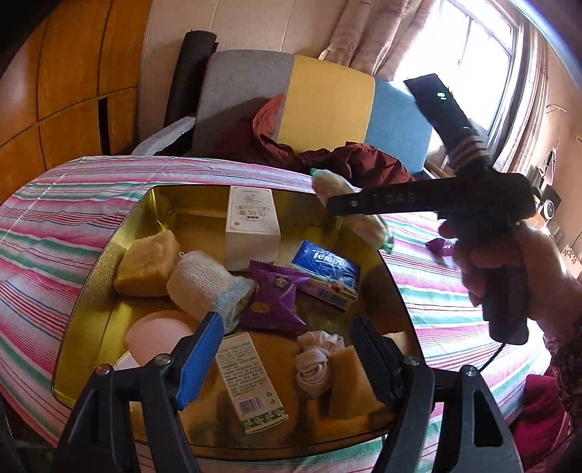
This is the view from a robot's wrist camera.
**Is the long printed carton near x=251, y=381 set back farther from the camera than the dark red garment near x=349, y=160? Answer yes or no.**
no

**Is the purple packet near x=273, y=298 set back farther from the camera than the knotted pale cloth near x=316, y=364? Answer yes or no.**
yes

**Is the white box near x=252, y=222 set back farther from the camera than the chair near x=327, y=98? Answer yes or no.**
no

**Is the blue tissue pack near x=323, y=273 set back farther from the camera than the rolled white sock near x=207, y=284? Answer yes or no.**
yes

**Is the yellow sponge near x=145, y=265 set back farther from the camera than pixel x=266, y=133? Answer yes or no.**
no

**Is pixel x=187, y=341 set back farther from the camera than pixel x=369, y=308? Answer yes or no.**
no

